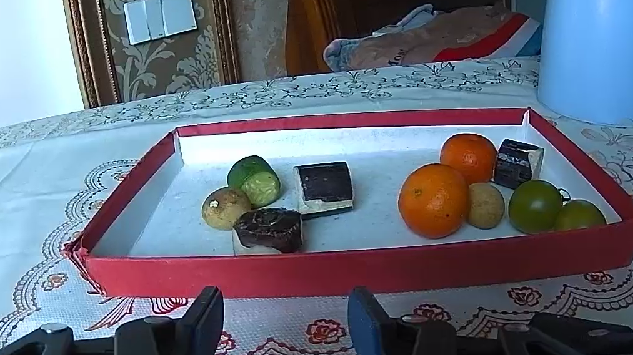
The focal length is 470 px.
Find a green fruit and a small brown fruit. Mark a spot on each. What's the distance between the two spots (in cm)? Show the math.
Green fruit: at (255, 171), depth ≈ 31.5 cm
Small brown fruit: at (224, 207), depth ≈ 29.3 cm
Gap in the image plane ≈ 2.9 cm
Depth gap = 31.5 - 29.3 = 2.2 cm
Distance = √(gap in the image plane² + depth gap²) = √(2.9² + 2.2²) = 3.6 cm
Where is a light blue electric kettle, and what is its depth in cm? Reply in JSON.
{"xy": [604, 19], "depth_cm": 38.5}
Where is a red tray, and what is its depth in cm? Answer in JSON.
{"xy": [354, 266], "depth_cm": 22.1}
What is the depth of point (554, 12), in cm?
43.3
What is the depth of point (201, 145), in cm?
40.1
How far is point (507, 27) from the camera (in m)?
1.618
